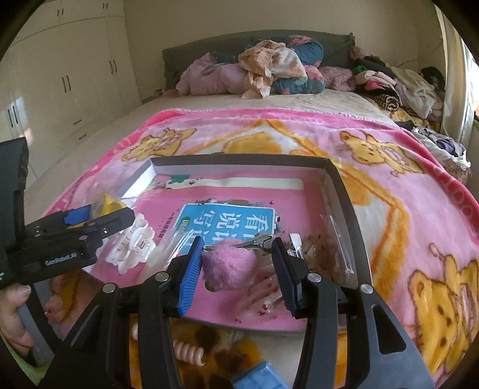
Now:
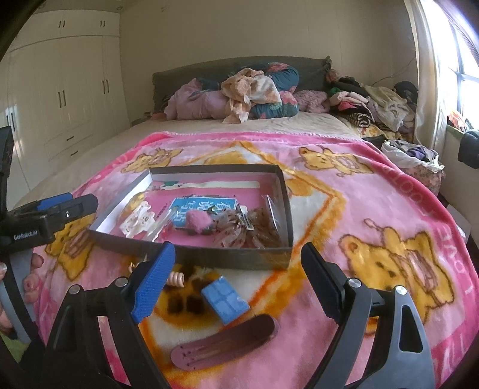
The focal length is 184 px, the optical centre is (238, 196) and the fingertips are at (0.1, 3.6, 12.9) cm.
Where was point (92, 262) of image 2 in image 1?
[80, 299]
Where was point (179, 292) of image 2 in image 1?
[197, 369]
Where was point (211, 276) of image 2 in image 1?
[244, 348]
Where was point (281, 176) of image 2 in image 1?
[336, 176]
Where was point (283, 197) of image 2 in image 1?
[343, 211]
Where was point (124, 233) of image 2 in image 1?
[115, 265]
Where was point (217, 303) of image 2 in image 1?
out of view
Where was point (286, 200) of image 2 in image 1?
[352, 219]
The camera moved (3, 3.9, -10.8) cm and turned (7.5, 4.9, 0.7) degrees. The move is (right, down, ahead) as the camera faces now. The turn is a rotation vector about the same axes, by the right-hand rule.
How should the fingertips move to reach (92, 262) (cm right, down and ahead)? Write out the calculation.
Same point in image 1: (80, 299)
Lens distortion: too large to triangulate
Depth by eye ≈ 20.8 cm
Right of the camera ≈ -23.1 cm
Down from the camera ≈ 10.6 cm
Offset = (right, down, depth) - fingertips = (-23.1, 10.6, 20.8) - (0.1, 3.6, 12.9) = (-23.2, 7.0, 7.9) cm
Between the fingers? no
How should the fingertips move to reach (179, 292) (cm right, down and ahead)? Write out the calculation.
Same point in image 1: (197, 369)
Lens distortion: too large to triangulate
Depth by eye ≈ 18.2 cm
Right of the camera ≈ -6.8 cm
Down from the camera ≈ 11.1 cm
Offset = (right, down, depth) - fingertips = (-6.8, 11.1, 18.2) - (0.1, 3.6, 12.9) = (-6.9, 7.5, 5.3) cm
Between the fingers? no
